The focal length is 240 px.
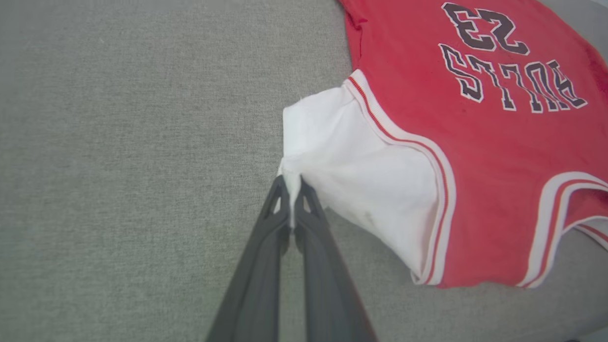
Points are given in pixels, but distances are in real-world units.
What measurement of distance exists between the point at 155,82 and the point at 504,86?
0.299 meters

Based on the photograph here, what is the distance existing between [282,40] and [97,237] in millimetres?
196

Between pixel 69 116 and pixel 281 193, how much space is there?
170 millimetres

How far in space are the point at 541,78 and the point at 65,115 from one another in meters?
0.417

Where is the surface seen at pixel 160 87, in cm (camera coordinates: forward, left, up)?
(17.1, 10.4, 6.1)

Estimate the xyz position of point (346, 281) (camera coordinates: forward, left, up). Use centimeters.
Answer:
(6.2, -1.1, -2.8)

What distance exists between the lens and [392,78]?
200mm

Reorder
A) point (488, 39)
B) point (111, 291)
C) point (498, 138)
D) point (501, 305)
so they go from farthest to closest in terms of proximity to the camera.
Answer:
point (488, 39)
point (498, 138)
point (501, 305)
point (111, 291)

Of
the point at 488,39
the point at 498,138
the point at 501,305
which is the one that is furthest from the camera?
the point at 488,39

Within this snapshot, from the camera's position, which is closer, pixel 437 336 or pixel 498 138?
pixel 437 336

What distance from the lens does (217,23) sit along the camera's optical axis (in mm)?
207

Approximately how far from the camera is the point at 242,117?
170 millimetres

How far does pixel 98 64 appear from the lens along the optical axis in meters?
0.174

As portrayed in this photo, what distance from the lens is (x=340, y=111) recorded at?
0.572ft

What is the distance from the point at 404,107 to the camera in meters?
0.190

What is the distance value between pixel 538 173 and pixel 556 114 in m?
0.077

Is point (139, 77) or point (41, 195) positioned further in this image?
point (139, 77)

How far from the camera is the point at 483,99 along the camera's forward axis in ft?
0.669

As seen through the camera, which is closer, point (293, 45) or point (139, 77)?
point (139, 77)

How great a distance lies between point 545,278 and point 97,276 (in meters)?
0.291

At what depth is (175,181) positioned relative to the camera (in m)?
0.148

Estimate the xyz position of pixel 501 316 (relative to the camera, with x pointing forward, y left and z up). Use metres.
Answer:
(0.155, -0.130, -0.096)

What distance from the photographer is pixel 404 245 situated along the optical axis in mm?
144
